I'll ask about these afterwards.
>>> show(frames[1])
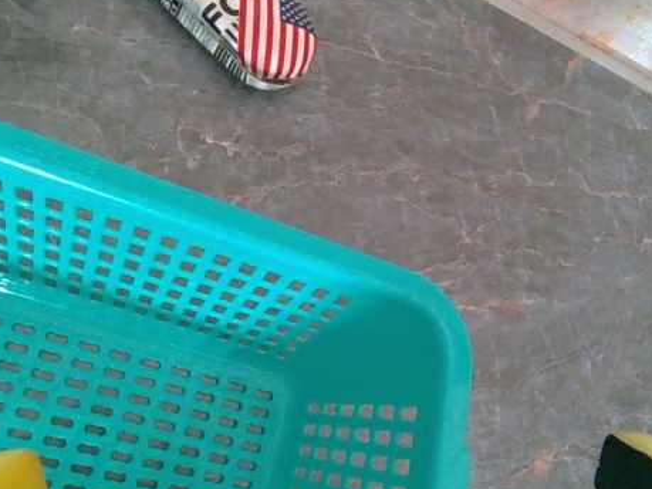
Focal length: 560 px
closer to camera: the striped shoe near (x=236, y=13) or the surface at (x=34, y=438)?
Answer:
The surface at (x=34, y=438) sits closer.
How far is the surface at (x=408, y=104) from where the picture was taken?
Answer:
Its depth is about 39.4 cm.
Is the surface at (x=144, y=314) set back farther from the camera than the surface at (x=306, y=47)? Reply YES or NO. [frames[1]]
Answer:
NO.
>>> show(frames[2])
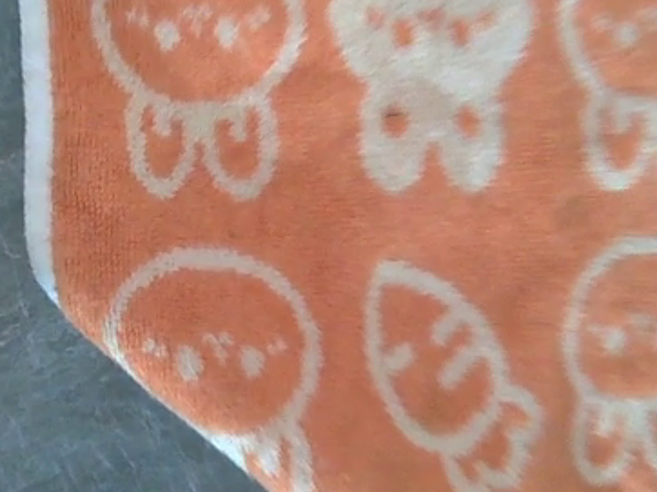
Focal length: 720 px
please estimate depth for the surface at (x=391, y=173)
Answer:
The depth is 18.3 cm.
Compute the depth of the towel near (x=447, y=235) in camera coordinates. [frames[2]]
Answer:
Somewhere near 18.6 cm.
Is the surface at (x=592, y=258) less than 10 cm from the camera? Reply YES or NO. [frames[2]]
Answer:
NO.
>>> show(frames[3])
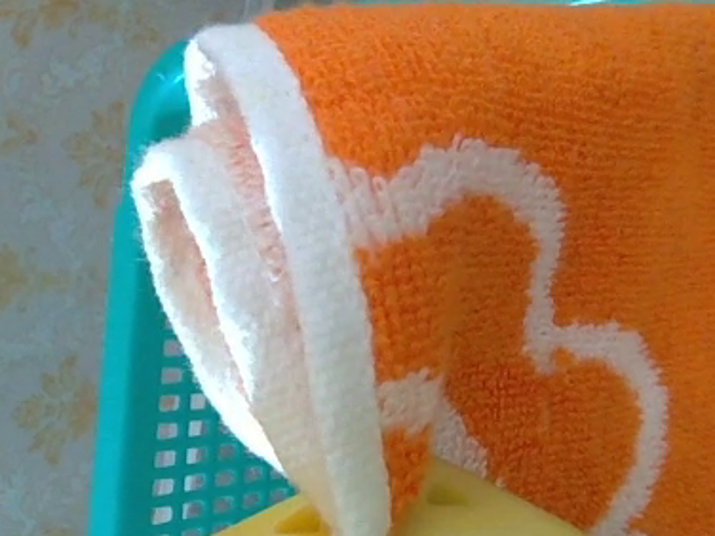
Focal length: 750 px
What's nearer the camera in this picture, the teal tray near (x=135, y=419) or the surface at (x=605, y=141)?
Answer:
The closer one is the surface at (x=605, y=141).
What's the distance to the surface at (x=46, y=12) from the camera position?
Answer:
About 36.0 cm from the camera.
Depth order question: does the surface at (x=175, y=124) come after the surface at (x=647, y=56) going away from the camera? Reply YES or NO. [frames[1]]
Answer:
NO.
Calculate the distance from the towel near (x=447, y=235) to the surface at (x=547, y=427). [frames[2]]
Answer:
Best guess: 5.7 cm.
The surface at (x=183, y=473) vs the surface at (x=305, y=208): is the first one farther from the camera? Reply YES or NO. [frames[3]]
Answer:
YES.
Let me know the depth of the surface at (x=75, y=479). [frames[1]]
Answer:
Estimated at 24.6 cm.
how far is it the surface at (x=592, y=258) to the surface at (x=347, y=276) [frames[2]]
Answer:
The distance is about 6.6 cm.
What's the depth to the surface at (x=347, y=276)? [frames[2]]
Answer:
It's 17.9 cm away.
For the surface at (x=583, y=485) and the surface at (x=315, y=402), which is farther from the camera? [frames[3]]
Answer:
The more distant is the surface at (x=583, y=485).
